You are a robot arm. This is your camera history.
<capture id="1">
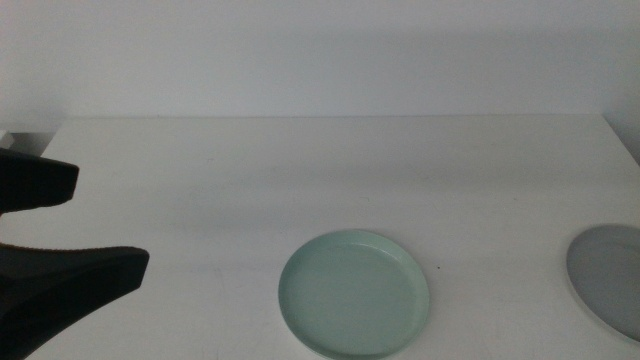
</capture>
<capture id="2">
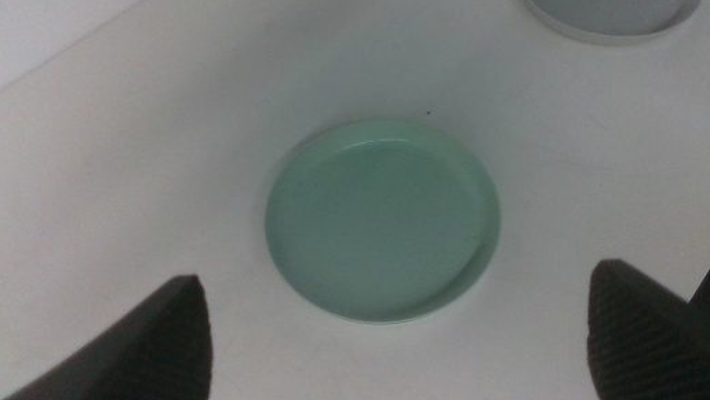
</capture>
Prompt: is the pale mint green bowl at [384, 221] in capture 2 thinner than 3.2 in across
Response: no

